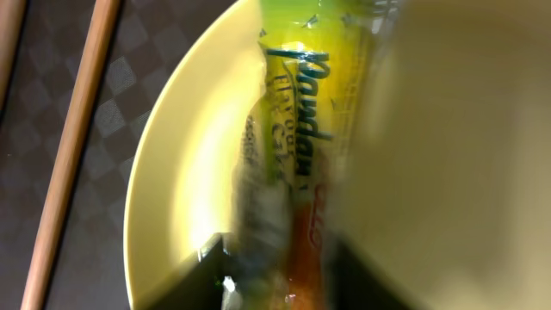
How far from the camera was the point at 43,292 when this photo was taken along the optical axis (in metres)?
0.12

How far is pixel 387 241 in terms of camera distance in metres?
0.10

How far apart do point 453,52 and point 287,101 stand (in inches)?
2.42

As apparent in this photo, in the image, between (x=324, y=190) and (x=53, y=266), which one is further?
(x=53, y=266)

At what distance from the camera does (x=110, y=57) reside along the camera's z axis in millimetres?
112

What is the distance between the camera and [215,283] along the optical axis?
0.08 metres

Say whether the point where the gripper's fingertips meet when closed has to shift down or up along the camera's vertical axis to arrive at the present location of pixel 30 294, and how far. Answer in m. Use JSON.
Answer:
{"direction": "down", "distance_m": 0.024}

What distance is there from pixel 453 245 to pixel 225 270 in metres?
0.08

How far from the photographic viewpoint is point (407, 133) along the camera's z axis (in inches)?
3.83

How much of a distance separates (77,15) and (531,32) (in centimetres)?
16.6

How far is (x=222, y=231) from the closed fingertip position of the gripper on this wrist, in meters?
0.02

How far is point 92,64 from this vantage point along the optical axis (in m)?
0.11

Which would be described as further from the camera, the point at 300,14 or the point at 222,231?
the point at 222,231

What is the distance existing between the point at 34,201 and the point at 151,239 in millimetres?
63

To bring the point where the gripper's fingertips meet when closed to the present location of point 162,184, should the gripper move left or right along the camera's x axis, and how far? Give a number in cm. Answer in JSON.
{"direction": "left", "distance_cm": 3.8}

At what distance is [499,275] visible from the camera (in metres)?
0.09

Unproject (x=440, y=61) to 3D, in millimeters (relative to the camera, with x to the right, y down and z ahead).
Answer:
(57, -32, 95)

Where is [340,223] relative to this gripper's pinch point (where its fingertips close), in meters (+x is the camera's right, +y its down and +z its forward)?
(0.024, -0.010, 0.005)

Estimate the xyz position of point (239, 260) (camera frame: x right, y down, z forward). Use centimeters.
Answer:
(-1.0, 3.3, 8.6)

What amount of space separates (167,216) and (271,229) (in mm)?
42

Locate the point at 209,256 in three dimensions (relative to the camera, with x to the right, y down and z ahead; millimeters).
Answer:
(-18, 29, 78)

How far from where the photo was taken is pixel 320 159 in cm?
8.3

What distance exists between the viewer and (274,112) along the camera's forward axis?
0.08 metres

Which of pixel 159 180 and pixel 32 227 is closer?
pixel 159 180

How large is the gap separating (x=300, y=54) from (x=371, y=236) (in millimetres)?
67
